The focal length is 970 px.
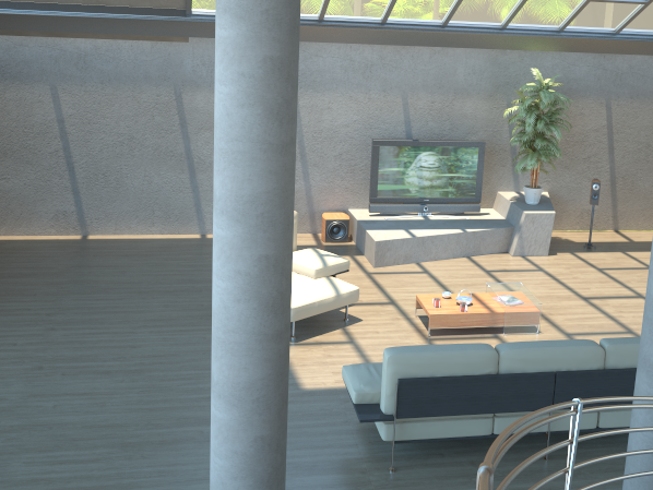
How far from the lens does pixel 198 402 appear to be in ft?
27.7

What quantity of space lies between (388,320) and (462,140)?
368 cm

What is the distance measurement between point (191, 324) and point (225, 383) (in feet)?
17.9

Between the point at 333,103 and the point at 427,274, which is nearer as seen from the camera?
the point at 427,274

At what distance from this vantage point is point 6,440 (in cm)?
775

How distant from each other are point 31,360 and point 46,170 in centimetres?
418

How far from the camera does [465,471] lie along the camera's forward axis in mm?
7392

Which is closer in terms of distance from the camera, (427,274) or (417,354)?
(417,354)

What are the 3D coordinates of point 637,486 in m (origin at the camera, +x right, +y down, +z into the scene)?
(1.74, 1.35, 5.38)

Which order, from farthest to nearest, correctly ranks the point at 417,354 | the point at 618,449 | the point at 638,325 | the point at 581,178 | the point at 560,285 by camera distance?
the point at 581,178 > the point at 560,285 > the point at 638,325 > the point at 618,449 > the point at 417,354

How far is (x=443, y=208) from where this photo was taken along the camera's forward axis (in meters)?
13.3

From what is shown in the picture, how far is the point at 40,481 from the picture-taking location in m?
7.18

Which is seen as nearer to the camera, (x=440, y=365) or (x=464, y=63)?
(x=440, y=365)

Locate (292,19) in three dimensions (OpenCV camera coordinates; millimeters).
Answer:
(-154, -1009, 4307)

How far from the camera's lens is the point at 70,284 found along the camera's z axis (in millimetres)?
11204

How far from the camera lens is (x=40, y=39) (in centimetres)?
1225

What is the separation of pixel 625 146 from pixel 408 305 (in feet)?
16.4

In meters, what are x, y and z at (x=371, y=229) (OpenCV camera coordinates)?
(0.59, -0.20, 12.50)

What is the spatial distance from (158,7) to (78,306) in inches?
137

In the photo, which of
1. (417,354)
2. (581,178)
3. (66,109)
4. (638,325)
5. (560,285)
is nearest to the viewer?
(417,354)

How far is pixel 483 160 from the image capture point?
13134mm

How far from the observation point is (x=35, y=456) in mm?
7518

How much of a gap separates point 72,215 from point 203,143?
6.32 feet
